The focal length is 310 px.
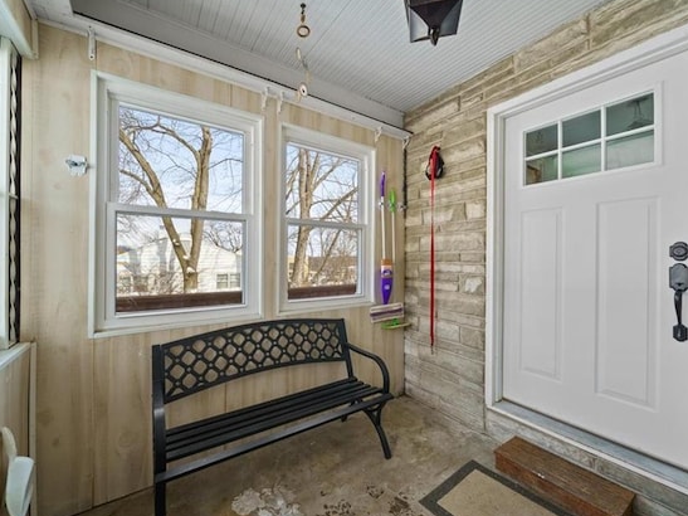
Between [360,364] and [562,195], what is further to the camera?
[360,364]

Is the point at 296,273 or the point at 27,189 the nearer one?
the point at 27,189

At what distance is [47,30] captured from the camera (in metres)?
1.45

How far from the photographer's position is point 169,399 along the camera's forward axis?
164cm

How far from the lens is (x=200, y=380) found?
1.78 m

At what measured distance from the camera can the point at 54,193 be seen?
57.8 inches

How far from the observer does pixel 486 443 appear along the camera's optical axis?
2.11m

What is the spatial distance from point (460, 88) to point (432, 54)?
44cm

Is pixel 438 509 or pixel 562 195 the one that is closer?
pixel 438 509

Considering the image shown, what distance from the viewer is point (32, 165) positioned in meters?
1.42

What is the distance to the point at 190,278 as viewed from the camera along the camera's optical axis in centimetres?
189

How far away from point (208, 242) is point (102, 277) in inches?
22.4

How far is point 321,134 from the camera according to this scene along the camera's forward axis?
236cm

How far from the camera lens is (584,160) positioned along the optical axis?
6.09 ft

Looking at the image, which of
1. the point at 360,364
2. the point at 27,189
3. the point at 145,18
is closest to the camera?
the point at 27,189

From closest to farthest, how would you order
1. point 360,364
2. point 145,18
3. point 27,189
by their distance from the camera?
point 27,189, point 145,18, point 360,364

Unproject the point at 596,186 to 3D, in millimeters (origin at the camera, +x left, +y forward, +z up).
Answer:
(-1436, 1777, 404)

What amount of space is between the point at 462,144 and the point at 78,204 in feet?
8.11

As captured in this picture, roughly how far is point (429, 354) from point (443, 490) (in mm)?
1067

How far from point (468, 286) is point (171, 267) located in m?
2.04

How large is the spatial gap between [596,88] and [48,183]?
2.92m

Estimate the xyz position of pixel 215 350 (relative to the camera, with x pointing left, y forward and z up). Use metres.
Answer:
(0.78, 1.86, -0.56)

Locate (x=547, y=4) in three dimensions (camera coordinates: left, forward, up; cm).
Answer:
(-111, 170, 138)
